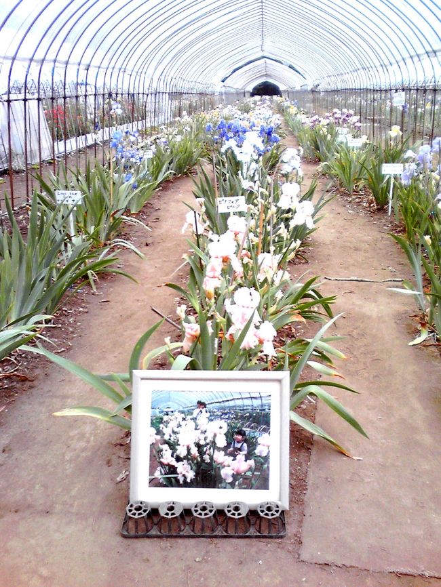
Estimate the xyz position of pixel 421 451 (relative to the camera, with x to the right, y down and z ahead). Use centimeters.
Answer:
(72, 57, 208)

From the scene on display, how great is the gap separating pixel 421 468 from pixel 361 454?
0.20 metres

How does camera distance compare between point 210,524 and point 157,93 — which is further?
point 157,93

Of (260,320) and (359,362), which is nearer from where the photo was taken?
(260,320)

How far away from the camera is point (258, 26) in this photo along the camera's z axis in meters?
15.0

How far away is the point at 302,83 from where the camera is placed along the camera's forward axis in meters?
25.7

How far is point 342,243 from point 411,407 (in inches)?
104

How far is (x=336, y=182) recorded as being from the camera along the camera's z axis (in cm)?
718

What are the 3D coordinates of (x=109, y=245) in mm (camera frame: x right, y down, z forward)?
(-847, -370, 4441)

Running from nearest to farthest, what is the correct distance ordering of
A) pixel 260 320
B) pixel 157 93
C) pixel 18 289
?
1. pixel 260 320
2. pixel 18 289
3. pixel 157 93

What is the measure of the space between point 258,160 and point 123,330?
188cm

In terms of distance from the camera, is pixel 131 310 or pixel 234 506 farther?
pixel 131 310

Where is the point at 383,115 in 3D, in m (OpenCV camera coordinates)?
(2.55, -2.78, 9.09)

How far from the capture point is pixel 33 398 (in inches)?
94.4

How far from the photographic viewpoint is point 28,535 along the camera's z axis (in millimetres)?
1659

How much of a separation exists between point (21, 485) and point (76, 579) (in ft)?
1.51

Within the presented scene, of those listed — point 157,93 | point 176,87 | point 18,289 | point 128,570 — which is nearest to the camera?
point 128,570

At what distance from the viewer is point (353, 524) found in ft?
5.63

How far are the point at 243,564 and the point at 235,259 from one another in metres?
0.96

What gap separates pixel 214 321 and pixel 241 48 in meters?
18.5

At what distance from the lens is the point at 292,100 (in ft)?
87.2

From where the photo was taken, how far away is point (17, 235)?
2.79 meters

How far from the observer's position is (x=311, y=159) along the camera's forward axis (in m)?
9.80
